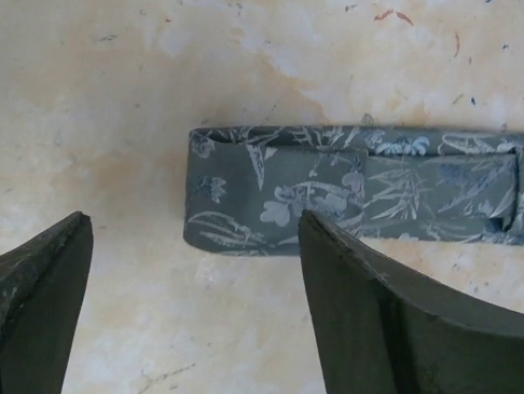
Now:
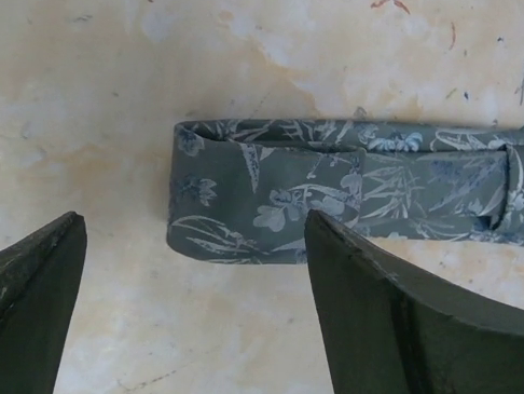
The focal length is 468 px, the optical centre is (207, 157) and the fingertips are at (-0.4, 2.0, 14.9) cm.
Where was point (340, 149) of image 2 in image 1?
[341, 150]
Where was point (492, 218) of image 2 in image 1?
[504, 220]
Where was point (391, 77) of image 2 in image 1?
[397, 84]
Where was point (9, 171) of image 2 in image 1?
[43, 174]
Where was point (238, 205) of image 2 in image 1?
[246, 201]
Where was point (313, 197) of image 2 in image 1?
[316, 194]
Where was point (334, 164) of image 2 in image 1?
[335, 163]
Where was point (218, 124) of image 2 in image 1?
[231, 131]
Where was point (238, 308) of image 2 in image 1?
[254, 304]
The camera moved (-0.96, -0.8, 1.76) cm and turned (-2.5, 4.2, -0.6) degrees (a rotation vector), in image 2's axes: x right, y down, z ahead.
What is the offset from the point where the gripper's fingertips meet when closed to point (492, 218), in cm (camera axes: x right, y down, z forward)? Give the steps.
In image 1: (504, 220)
Lens distortion: small
Corrected for the turn = (504, 220) rotated by (2.5, -4.2, 0.6) degrees = (456, 200)
Shift in x = 456 - 492 = -36 px
Pixels from centre = 456 - 207 = 249 px
Depth = (focal length * move right - pixels from centre * move ahead) / shift = (468 * (-0.96) - 249 * 1.76) / (-36) = (-449.28 - 438.24) / (-36) = -887.52 / (-36) = 24.7 cm
Right of the camera: about 15.3 cm
Down from the camera: about 3.3 cm
Offset = (right, down, depth) - fingertips = (15.3, 3.3, 24.7) - (-0.4, 2.0, 14.9) = (15.7, 1.3, 9.8) cm
Would the fingertips close on that exact spot? no
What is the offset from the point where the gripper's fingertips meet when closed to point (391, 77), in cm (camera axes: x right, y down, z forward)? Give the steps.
In image 1: (397, 84)
Lens distortion: small
Corrected for the turn = (397, 84) rotated by (2.5, -4.2, 0.6) degrees = (360, 67)
Shift in x = 360 - 391 = -31 px
Pixels from centre = 360 - 207 = 153 px
Depth = (focal length * move right - pixels from centre * move ahead) / shift = (468 * (-0.96) - 153 * 1.76) / (-31) = (-449.28 - 269.28) / (-31) = -718.56 / (-31) = 23.2 cm
Right of the camera = (x - centre x) * depth / focal length = (391 - 207) * 23.2 / 468 = 9.1 cm
Down from the camera = (y - centre y) * depth / focal length = (77 - 157) * 23.2 / 468 = -4.0 cm
Offset = (right, down, depth) - fingertips = (9.1, -4.0, 23.2) - (-0.4, 2.0, 14.9) = (9.5, -6.0, 8.3) cm
Would the fingertips close on that exact spot? no
